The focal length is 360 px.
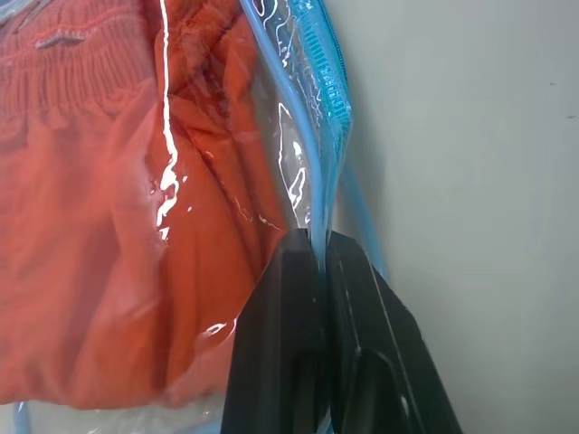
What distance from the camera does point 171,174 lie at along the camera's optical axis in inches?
4.52

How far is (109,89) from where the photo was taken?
0.451ft

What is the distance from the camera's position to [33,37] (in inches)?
5.97

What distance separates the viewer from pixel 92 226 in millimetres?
123

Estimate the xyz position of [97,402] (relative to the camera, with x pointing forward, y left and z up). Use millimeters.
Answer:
(115, 63, -61)

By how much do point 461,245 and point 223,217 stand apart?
0.241 ft

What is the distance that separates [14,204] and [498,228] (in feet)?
0.567

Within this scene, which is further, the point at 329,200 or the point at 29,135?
the point at 29,135

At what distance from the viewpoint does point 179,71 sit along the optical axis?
0.124 metres

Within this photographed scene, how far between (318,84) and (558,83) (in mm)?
72

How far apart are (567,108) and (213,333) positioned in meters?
0.124

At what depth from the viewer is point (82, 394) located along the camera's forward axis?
0.116 metres

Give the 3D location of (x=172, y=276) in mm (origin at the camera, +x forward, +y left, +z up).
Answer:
(108, 36, -18)

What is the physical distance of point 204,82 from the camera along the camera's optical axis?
0.124 metres

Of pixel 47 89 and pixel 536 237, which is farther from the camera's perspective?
pixel 47 89

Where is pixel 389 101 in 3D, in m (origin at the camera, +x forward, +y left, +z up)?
(0.125, -0.035, 0.041)

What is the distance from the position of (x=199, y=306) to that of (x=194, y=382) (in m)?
0.024

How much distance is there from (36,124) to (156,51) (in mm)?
61

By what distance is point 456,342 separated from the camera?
0.338ft

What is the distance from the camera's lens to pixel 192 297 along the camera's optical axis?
106 millimetres
